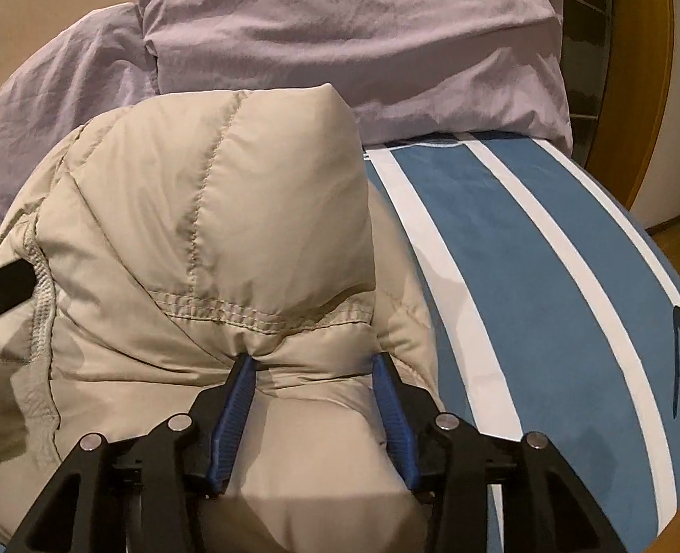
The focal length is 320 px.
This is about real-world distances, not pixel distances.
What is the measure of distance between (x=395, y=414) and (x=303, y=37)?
34.8 centimetres

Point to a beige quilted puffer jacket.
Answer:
[195,237]

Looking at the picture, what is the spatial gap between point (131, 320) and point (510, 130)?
470mm

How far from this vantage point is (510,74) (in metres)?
0.33

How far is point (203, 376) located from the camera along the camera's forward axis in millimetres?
107

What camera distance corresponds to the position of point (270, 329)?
0.11m

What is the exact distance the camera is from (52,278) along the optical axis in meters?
0.10

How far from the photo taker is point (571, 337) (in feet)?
0.59

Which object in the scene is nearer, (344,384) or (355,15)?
(344,384)

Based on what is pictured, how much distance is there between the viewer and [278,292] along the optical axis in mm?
106

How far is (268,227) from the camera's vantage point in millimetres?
103

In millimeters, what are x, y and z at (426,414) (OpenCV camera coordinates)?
(25, 38, 80)

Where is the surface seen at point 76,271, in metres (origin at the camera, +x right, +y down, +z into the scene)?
(-0.107, -0.003, 0.096)

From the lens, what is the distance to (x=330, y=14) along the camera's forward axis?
0.25 meters

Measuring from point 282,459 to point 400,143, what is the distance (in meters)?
0.37

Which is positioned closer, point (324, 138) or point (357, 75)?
point (324, 138)

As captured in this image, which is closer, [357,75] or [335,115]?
[335,115]

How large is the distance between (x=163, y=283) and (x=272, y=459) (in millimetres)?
72
